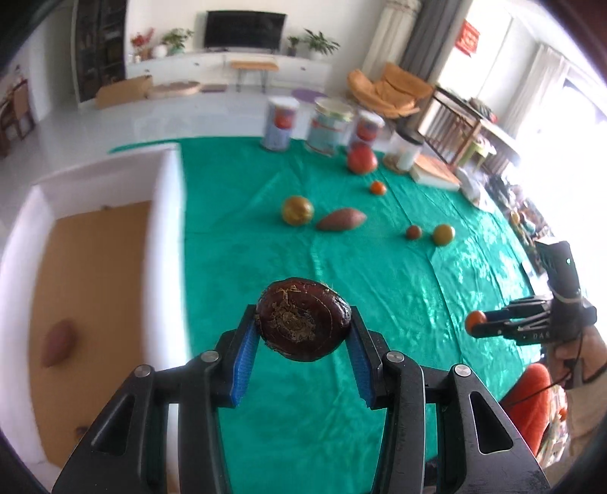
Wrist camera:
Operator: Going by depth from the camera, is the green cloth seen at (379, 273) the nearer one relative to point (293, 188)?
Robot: yep
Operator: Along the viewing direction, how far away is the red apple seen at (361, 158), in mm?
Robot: Looks like 458 mm.
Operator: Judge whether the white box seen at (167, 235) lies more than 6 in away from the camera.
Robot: yep
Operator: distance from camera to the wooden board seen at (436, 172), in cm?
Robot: It's about 56.9 cm away.
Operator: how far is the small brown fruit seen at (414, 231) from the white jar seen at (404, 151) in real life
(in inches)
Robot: I get 9.5 in.
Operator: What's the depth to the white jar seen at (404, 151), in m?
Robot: About 0.503 m from the camera.
